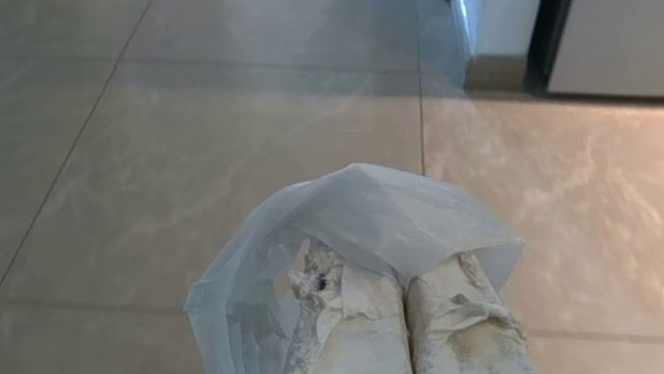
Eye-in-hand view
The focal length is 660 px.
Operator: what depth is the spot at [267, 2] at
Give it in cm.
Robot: Close to 160.7 cm.
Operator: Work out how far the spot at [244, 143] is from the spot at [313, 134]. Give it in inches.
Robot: Approximately 5.0 in.
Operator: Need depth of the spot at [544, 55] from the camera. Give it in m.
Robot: Approximately 1.327 m.
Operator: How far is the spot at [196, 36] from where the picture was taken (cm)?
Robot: Around 149.3 cm.
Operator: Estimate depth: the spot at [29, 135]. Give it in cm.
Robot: Its depth is about 122.9 cm.
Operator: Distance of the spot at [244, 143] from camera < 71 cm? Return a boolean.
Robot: false
